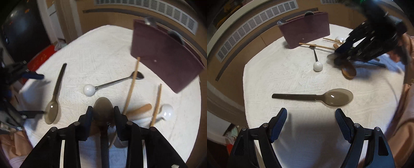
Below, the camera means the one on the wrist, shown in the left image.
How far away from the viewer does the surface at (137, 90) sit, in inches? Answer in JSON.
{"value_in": 5.8}
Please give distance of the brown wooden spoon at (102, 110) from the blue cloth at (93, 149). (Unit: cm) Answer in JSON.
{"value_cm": 7.1}
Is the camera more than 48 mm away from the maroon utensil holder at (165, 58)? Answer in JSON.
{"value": true}
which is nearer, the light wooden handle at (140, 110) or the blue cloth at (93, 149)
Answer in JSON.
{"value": "blue cloth"}
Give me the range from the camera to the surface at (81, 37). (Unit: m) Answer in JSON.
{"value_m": 0.287}
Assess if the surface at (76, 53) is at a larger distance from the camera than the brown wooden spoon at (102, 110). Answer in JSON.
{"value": true}
